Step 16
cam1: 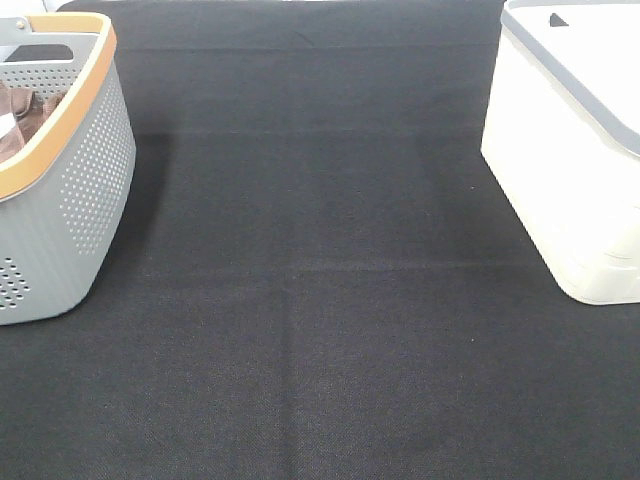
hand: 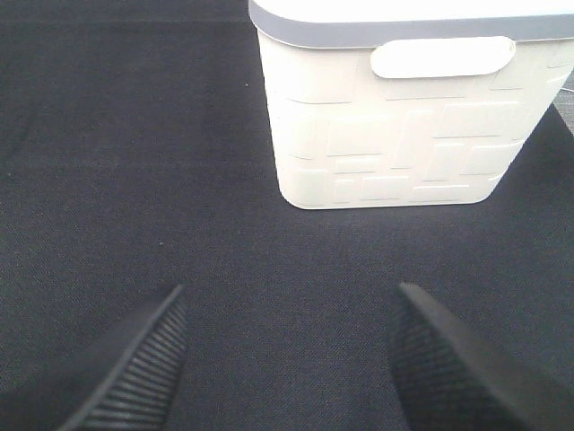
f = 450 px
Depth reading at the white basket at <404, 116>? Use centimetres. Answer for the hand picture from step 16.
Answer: 33.9
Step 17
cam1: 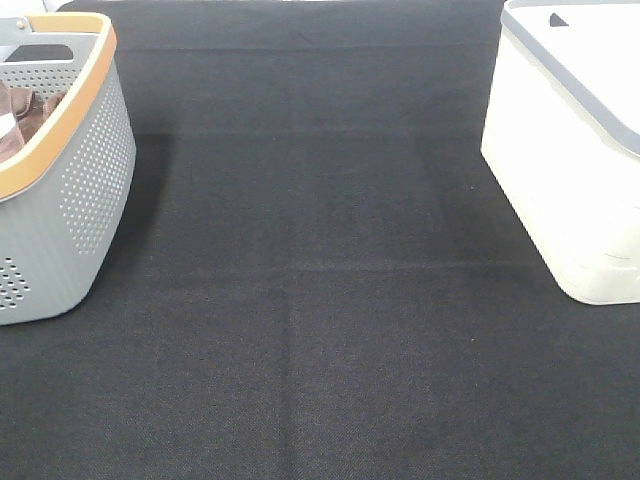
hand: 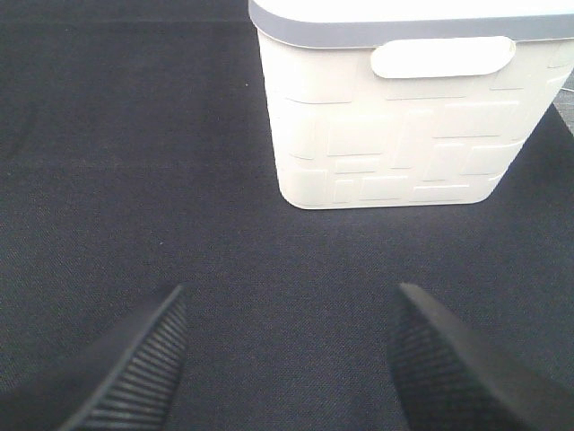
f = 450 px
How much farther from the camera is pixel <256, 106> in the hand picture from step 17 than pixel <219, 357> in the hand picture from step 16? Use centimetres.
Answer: 18.5
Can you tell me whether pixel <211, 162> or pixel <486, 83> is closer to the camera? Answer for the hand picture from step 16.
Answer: pixel <486, 83>
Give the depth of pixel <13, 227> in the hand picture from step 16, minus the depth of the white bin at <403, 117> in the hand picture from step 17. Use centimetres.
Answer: 9.4
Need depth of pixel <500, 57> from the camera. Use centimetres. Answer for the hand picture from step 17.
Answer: 29.1
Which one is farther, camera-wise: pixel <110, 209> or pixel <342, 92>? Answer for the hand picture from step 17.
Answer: pixel <110, 209>
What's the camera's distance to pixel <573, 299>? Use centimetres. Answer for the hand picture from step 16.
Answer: 39.0
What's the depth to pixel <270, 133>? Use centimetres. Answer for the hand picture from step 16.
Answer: 51.7
